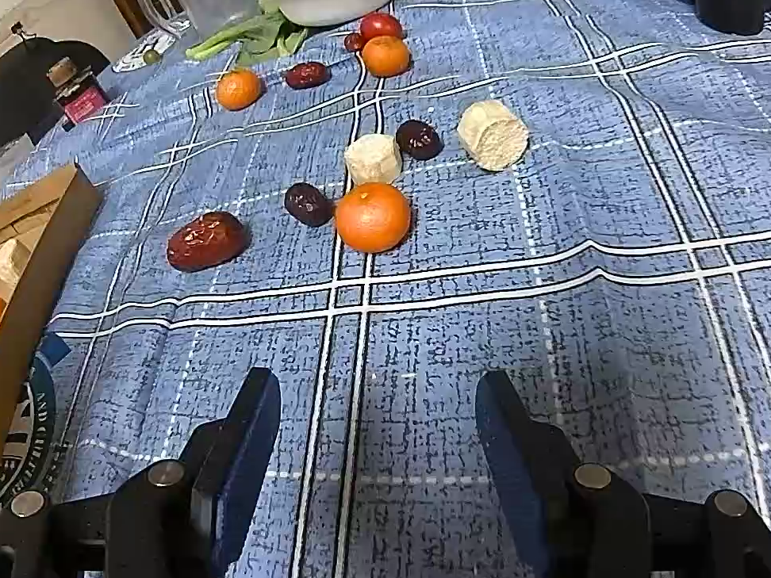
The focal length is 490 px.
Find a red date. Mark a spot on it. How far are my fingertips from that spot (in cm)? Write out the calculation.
Where the fingertips would meet: pixel (378, 388), depth ≈ 12.9 cm
Red date: pixel (212, 238), depth ≈ 23.8 cm
Ahead = object depth - fingertip depth = 23.8 - 12.9 = 10.9 cm
Right of the fingertips ≈ -8.3 cm
Down from the fingertips ≈ -4.5 cm
Total distance = √(ahead² + right² + down²) = √(10.9² + (-8.3)² + (-4.5)²) = 14.4 cm
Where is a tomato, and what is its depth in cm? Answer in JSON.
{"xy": [380, 23], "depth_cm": 34.6}
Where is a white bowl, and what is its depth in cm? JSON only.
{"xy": [331, 1], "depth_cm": 38.5}
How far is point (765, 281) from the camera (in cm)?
14.3
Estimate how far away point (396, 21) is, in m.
0.350
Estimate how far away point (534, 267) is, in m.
0.187
